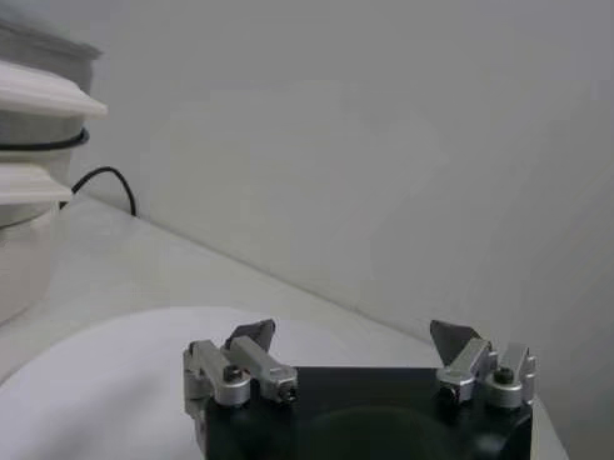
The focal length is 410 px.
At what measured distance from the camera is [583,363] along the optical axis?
47.2cm

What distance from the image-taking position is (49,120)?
0.283 meters

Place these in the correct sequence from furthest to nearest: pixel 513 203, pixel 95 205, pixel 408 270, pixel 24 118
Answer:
pixel 95 205
pixel 408 270
pixel 513 203
pixel 24 118

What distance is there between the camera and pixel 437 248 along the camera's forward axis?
0.501 metres

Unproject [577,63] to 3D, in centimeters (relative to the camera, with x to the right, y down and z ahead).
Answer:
(29.1, -18.0, 41.9)

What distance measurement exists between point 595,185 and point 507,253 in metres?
0.120

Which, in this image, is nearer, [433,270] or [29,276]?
[29,276]

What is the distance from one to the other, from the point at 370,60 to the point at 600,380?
18.86 inches

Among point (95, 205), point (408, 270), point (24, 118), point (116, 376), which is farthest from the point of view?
point (95, 205)

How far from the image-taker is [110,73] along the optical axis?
2.030 feet

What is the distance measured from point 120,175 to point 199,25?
23.7 cm

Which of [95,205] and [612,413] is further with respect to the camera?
[95,205]

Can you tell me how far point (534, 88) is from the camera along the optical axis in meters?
0.436

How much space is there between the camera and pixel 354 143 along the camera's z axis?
1.686 ft

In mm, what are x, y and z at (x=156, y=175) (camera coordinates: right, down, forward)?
(-217, -79, 611)

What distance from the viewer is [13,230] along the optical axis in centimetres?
29.8

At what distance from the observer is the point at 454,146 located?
47.4cm

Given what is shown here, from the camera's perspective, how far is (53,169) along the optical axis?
0.993 feet

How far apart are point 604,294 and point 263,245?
42.9 cm

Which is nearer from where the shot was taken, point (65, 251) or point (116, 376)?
point (116, 376)

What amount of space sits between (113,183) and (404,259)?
45.0 cm

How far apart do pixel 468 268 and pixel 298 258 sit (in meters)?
0.222

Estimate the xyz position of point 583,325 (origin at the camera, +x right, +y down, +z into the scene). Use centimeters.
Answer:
(33.0, 11.4, 46.4)
